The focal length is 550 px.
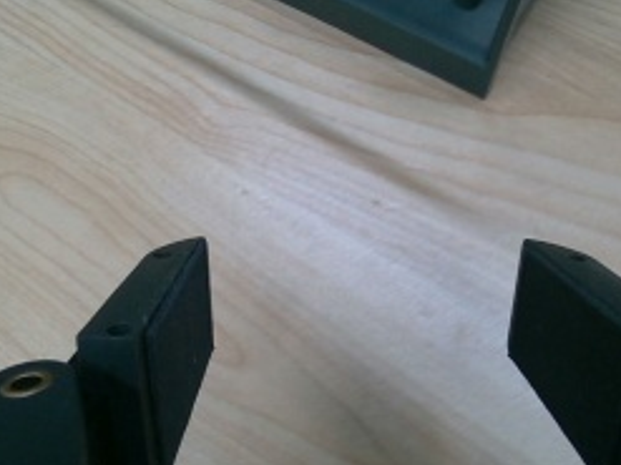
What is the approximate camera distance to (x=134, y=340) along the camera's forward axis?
69mm

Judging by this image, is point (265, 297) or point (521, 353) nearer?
point (521, 353)

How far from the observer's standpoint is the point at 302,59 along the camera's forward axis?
0.194 m

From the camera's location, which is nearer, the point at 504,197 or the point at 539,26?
the point at 504,197

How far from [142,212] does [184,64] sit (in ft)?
0.198

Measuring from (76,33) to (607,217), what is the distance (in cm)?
19.3

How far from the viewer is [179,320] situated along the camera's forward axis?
0.274 feet

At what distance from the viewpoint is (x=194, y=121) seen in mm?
183

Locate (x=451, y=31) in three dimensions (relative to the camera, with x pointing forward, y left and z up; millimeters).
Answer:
(175, -45, 64)

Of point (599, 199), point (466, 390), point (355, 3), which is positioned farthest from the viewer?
point (355, 3)

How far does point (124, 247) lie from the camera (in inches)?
6.40

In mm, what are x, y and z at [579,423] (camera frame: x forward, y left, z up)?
(82, -41, -29)

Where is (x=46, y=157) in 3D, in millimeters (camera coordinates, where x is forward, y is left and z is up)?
(181, 86, 24)

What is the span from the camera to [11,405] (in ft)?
0.205

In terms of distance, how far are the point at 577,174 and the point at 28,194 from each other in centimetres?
17.0

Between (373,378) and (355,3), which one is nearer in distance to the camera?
(373,378)

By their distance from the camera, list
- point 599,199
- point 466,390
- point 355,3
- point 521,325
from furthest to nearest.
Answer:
1. point 355,3
2. point 599,199
3. point 466,390
4. point 521,325

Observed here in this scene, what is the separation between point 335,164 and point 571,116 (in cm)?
7.7

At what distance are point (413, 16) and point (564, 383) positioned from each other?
0.437 feet

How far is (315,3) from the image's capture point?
0.646ft

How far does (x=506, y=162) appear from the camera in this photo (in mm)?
168

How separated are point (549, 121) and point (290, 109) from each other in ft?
0.273

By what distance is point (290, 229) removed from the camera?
0.162 m
